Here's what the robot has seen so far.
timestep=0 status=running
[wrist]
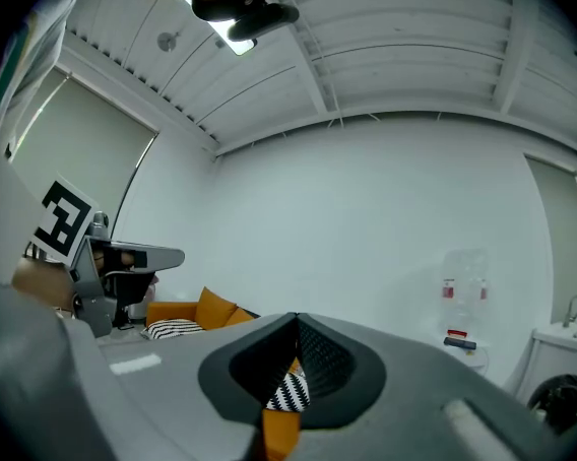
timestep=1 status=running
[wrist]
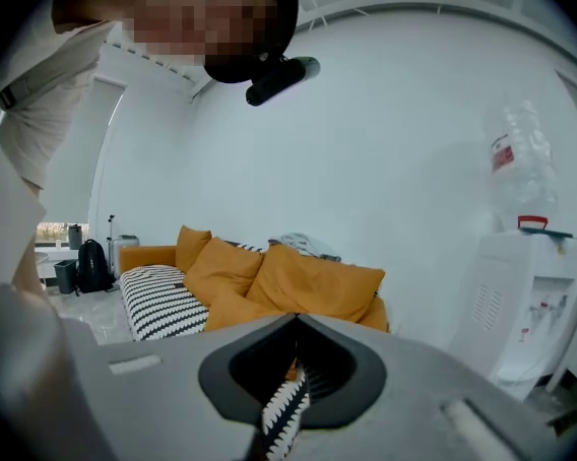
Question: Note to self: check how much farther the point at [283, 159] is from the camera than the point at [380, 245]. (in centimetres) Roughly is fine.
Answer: 13

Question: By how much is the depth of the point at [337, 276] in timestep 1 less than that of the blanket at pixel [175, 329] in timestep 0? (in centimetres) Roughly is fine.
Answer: 57

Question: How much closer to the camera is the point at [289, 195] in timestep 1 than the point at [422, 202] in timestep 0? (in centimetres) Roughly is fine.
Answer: 20

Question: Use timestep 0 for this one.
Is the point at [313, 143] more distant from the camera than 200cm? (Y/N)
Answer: N

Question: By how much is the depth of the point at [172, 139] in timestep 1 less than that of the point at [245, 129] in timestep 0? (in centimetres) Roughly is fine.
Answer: 77

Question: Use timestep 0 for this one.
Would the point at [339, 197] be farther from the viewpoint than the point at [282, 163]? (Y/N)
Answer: N

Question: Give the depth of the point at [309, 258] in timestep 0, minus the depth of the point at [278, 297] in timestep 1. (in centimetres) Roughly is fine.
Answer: 61

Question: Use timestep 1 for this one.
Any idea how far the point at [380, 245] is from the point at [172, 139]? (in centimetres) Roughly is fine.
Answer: 171

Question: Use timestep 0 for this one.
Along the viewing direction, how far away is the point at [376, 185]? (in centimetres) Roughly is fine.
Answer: 103

